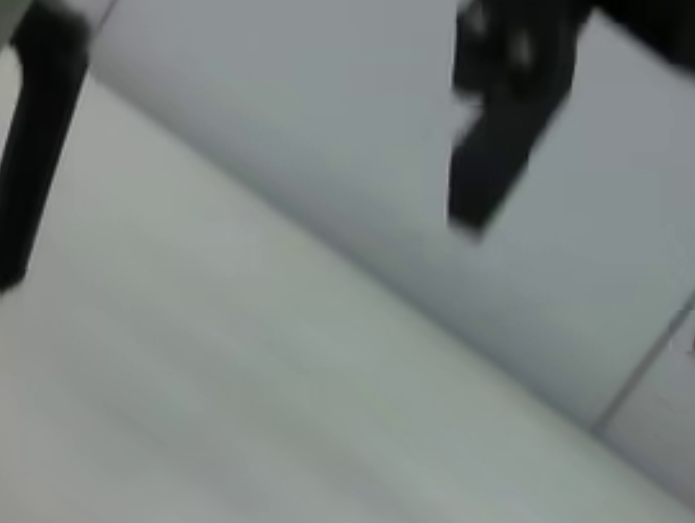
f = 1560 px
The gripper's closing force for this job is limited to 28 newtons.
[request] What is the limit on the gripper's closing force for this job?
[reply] 28 newtons
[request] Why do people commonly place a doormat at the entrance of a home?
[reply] It allows people to wipe dirt and moisture from their shoes before entering.
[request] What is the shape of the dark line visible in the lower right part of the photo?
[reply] Thin and straight
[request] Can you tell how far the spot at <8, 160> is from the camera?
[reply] It's 47.4 centimetres away.
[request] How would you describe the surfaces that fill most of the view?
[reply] Plain, pale grey and whitish surfaces
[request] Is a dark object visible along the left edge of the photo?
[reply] Yes, it is.
